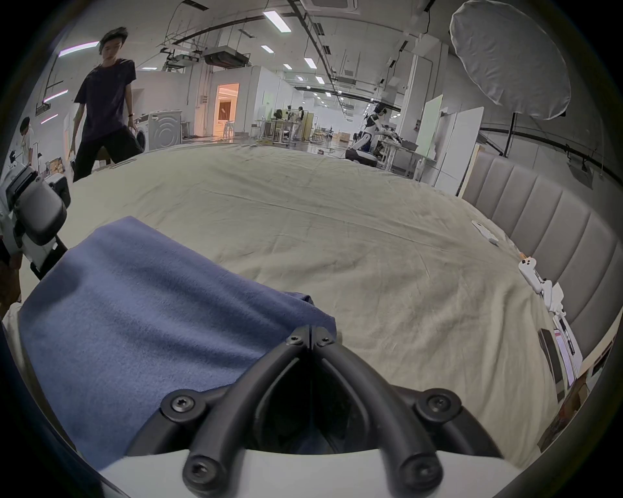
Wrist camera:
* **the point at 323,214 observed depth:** 287mm
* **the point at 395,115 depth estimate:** 5101mm
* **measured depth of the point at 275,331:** 118mm
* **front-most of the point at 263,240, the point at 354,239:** The point at 263,240
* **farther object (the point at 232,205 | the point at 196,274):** The point at 232,205
